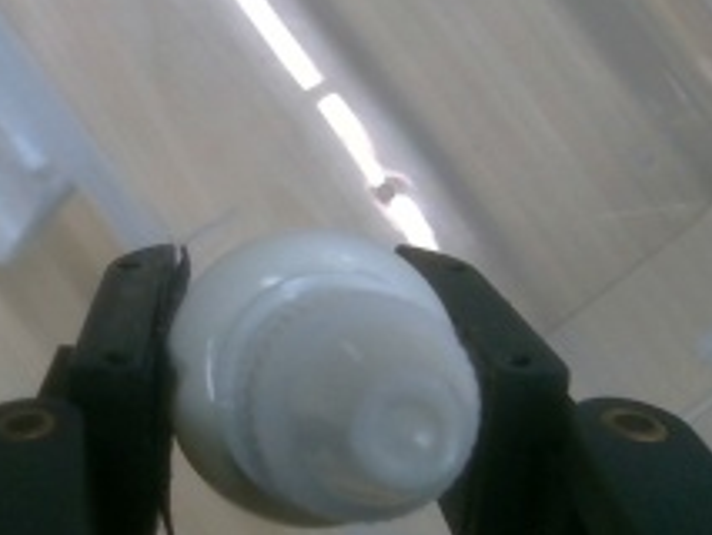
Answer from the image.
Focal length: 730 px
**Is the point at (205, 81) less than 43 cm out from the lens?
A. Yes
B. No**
A

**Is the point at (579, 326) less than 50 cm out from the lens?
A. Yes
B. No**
A

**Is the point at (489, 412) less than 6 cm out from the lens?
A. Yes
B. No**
B

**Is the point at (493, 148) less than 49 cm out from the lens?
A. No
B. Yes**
B

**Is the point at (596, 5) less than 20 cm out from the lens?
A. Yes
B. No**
B

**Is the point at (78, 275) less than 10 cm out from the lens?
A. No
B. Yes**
A

